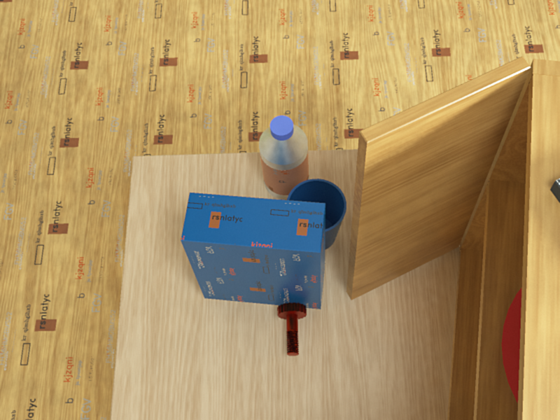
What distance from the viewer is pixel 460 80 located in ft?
6.68

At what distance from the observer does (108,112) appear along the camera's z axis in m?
2.05

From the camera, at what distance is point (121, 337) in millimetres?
1037

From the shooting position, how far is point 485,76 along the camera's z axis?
2.271 feet

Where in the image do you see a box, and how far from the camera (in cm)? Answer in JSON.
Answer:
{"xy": [256, 248], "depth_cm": 87.3}

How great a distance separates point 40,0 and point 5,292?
2.922 feet

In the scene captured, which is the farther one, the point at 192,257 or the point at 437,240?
the point at 437,240

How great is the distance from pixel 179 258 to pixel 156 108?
103.8cm

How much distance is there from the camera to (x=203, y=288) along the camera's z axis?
1016 millimetres

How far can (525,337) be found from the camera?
0.59 m

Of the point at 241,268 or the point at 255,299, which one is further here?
the point at 255,299

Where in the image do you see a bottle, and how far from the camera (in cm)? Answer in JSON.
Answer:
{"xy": [283, 157], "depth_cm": 101.5}

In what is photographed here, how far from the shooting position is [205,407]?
991 millimetres

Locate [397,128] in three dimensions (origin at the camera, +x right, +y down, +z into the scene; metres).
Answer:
(0.102, -0.071, 0.674)

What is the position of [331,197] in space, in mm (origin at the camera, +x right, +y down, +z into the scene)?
(69, -17, 1044)

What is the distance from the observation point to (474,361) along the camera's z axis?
38.70 inches

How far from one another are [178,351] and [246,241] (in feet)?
0.78

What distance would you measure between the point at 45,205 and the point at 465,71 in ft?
3.73

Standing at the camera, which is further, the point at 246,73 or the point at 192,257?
the point at 246,73
